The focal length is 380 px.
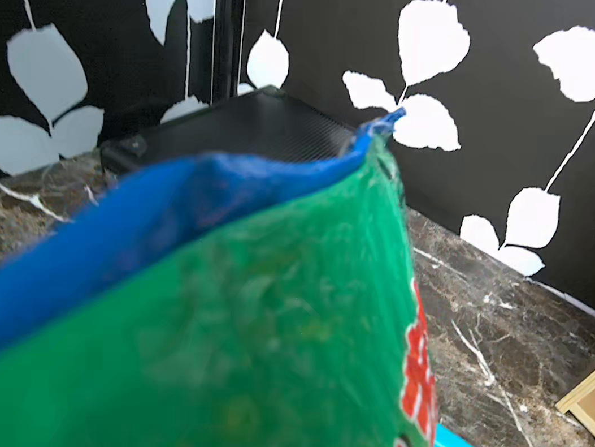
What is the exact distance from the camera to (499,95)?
47.2 centimetres

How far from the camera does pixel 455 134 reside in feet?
1.71

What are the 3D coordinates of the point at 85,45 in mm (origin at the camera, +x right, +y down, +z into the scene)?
(-232, -184, 511)

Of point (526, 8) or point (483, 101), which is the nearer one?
point (526, 8)

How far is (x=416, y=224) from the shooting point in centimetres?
53.2

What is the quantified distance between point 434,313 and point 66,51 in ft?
1.61

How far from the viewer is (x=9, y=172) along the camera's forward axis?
1.652 ft

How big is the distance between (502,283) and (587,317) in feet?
0.44

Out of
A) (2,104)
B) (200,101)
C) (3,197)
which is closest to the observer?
(3,197)

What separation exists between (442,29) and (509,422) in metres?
0.44

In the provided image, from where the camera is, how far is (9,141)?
0.49 meters

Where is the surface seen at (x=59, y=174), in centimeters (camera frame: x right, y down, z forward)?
(-24.2, -4.3, 46.2)

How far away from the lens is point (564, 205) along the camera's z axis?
1.527 ft

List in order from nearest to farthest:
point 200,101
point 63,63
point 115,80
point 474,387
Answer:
point 474,387 < point 63,63 < point 115,80 < point 200,101

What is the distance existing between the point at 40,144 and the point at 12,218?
14.2 cm

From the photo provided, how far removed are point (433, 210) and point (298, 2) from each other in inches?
13.52

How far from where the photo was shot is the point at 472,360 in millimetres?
366

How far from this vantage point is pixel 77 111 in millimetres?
534

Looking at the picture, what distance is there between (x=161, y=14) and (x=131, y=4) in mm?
45

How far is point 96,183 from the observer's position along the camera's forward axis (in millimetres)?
465

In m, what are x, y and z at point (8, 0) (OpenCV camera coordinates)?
(-0.261, -0.189, 0.437)

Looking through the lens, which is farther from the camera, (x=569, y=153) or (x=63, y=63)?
(x=63, y=63)

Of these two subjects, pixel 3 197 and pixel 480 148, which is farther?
pixel 480 148
